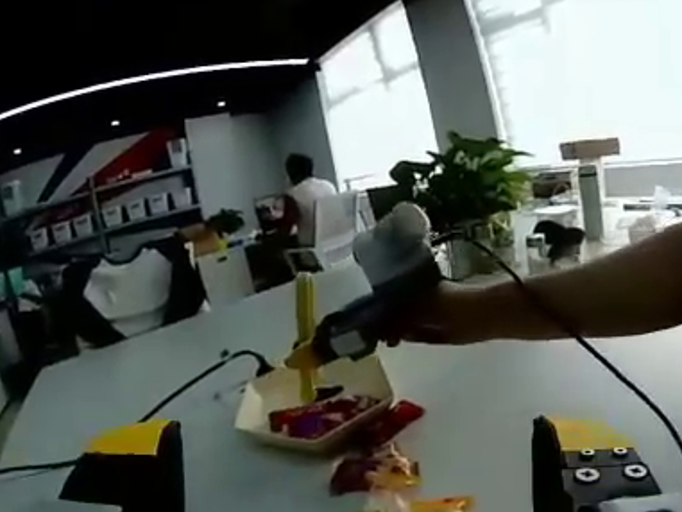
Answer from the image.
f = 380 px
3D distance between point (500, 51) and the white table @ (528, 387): 256.9 centimetres
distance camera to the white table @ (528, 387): 39.1 centimetres
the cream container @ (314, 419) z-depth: 40.3 centimetres
